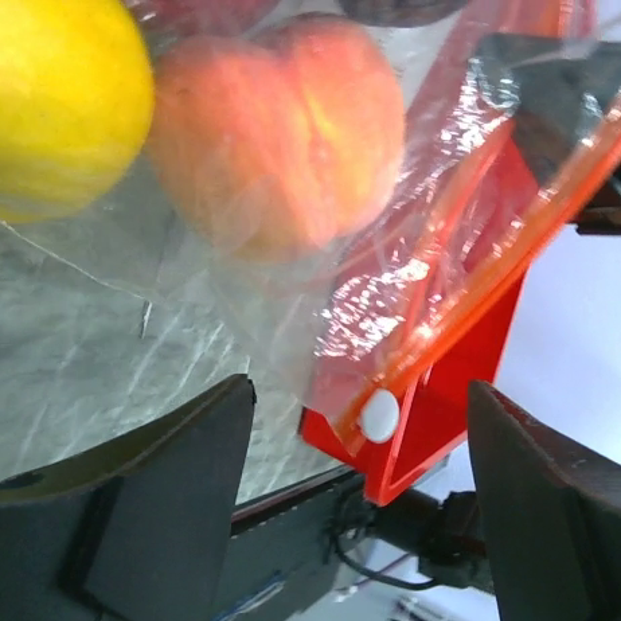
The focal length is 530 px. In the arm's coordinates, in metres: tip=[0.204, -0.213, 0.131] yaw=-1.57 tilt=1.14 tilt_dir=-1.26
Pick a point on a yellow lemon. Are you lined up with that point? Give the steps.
Yellow lemon: pixel (31, 100)
Going straight down, the gripper lands at: (73, 290)
Offset right in the image ≈ -0.036 m
Offset up in the image ≈ 0.079 m
Image right, in the arm's axes = (cos(yaw), sin(yaw)) = (cos(-1.57), sin(-1.57)) = (0.001, -1.000)
Image up, in the arm's axes = (-sin(yaw), cos(yaw)) = (1.000, 0.001)
Move = offset right × image right + offset up × image up = -0.036 × (0.001, -1.000) + 0.079 × (1.000, 0.001) = (0.079, 0.036) m
Goal = tip + move = (0.204, -0.213) + (0.079, 0.036) = (0.283, -0.177) m
Distance to move = √(0.079² + 0.036²) = 0.087 m
Lined up (within 0.02 m)? 0.087 ≥ 0.02, so no
